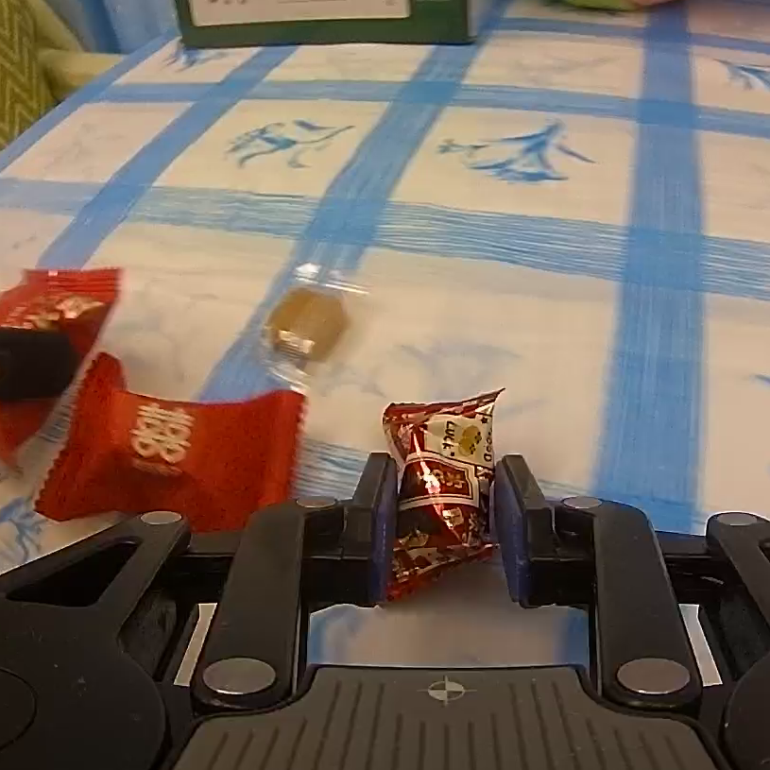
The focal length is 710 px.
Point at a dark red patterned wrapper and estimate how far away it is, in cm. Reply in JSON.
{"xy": [443, 482], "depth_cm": 13.8}
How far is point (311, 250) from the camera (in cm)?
25.9
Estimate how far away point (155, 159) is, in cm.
32.5
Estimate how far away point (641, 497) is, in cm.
17.3
